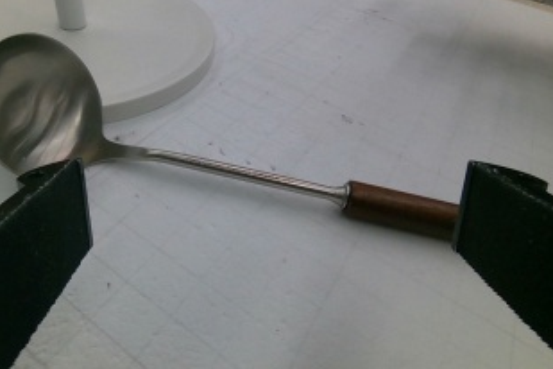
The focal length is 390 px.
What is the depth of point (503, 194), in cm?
7.9
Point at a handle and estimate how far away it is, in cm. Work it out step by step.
Location: (410, 212)
Edges: (396, 228), (404, 193)
Size in pixels = √((404 − 396)² + (228 − 193)²) = 36 px
Real size ≈ 1.8 cm
Distance from the camera = focal length × real size / size in pixels = 390 × 1.8 / 36 = 19.5 cm
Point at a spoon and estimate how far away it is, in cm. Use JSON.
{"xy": [33, 97], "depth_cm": 18.0}
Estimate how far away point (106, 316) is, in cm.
14.7
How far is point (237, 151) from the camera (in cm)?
22.3
